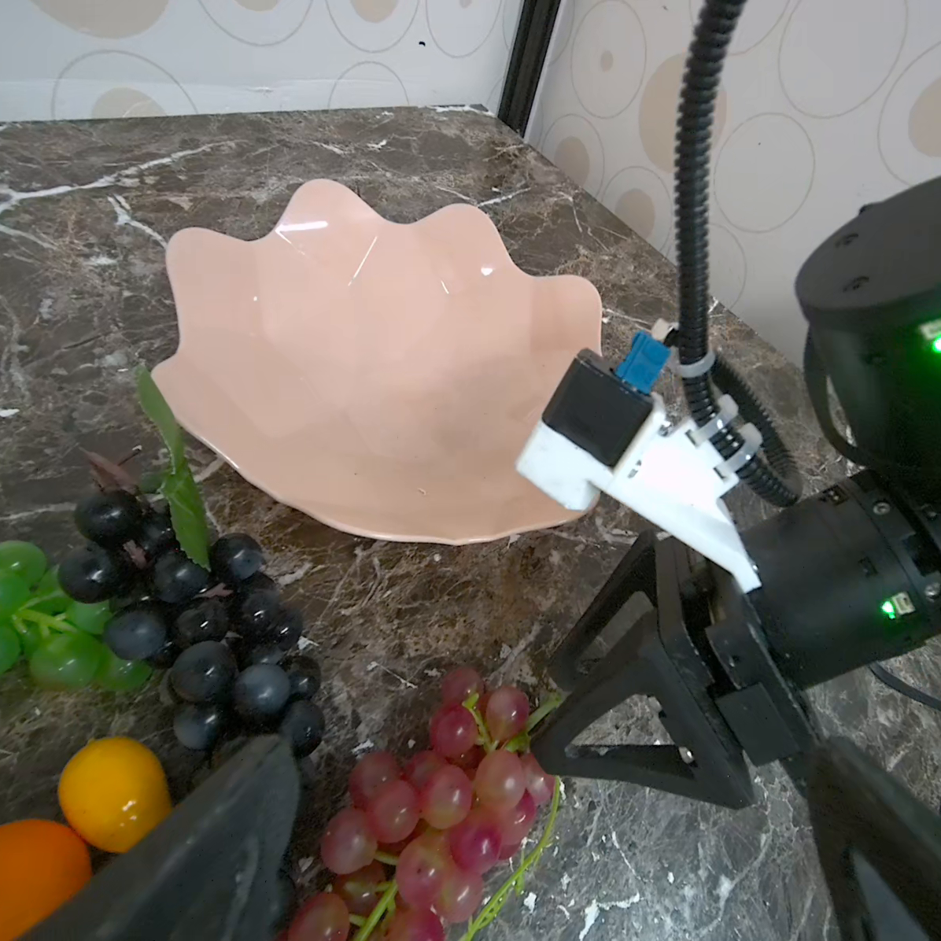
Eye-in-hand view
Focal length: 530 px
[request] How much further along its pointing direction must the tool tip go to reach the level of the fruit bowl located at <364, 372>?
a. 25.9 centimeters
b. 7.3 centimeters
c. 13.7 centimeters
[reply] a
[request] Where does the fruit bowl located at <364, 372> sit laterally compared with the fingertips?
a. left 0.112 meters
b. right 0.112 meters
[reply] a
